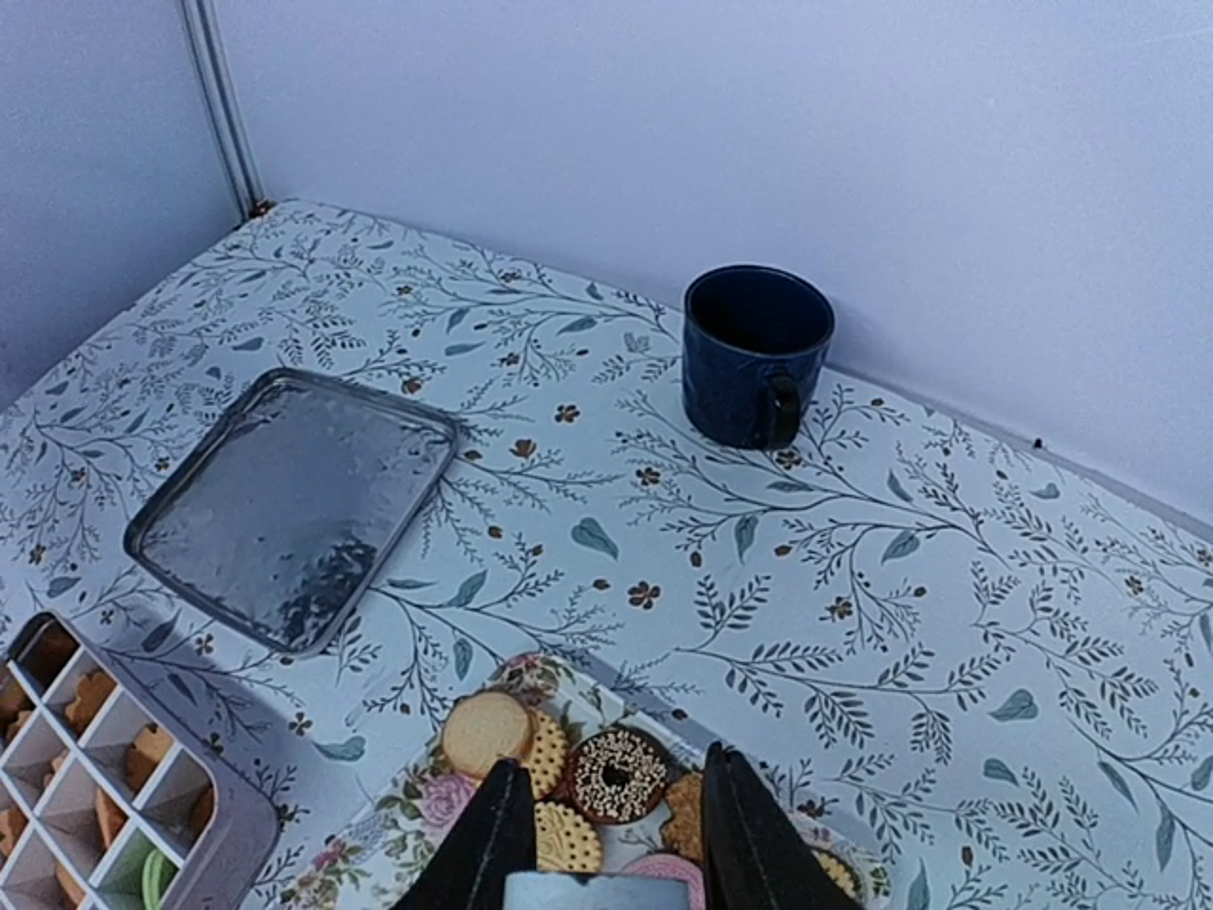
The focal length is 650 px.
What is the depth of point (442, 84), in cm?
47.6
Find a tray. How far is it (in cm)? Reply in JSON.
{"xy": [368, 863], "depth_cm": 23.8}
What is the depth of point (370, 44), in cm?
47.5
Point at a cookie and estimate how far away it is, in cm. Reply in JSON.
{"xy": [486, 728], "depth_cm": 26.6}
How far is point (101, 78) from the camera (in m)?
0.454
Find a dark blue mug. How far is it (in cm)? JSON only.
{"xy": [760, 323], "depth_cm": 40.5}
